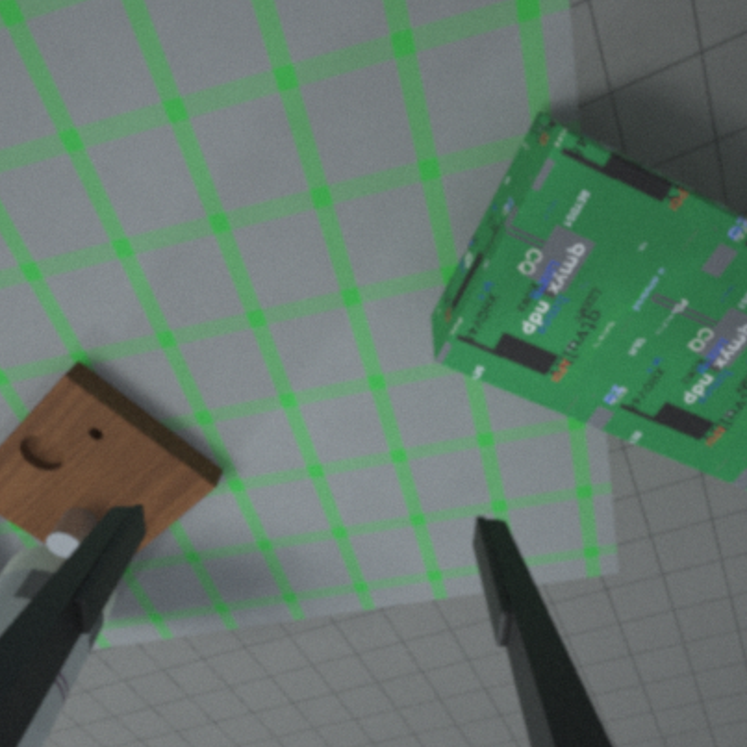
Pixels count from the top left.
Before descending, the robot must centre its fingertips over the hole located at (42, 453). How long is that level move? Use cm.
14.5 cm

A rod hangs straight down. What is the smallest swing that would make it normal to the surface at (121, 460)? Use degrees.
0 degrees

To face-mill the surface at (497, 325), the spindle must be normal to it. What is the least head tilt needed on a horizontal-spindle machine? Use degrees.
90 degrees

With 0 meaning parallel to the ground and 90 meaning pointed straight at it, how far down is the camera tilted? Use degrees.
61 degrees

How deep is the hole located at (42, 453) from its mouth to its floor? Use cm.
0.5 cm

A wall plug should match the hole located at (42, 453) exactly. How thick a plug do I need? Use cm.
1.8 cm

